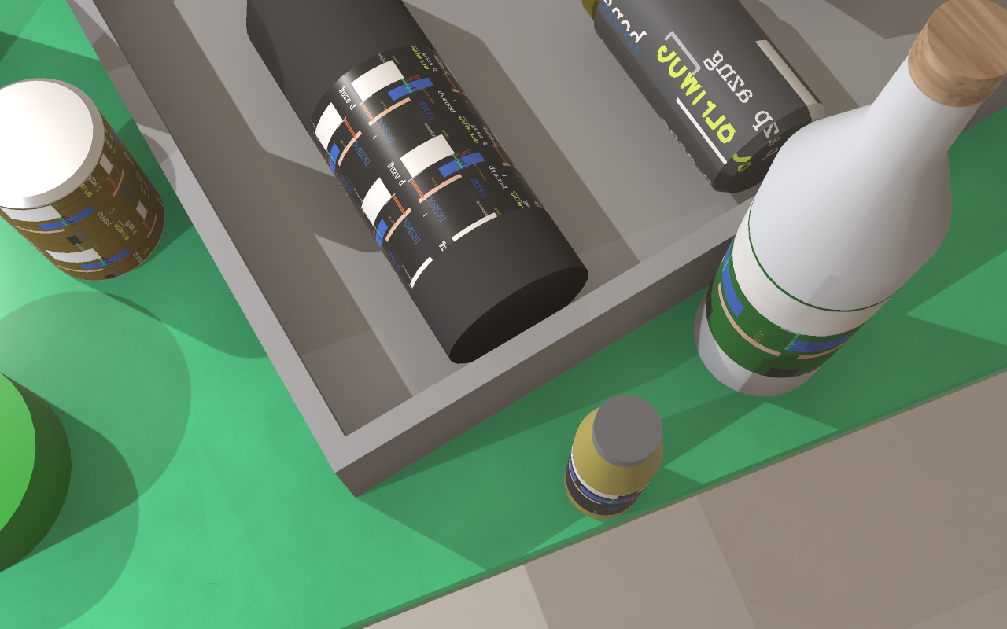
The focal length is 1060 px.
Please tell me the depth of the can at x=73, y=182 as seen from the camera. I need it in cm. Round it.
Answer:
About 53 cm
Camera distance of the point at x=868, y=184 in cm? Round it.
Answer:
About 40 cm
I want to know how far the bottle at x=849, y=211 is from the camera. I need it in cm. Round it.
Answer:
About 41 cm
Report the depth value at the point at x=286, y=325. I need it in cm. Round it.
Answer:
About 62 cm
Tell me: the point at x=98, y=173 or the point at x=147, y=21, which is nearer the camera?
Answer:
The point at x=98, y=173
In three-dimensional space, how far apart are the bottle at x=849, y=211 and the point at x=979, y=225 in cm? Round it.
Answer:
About 28 cm
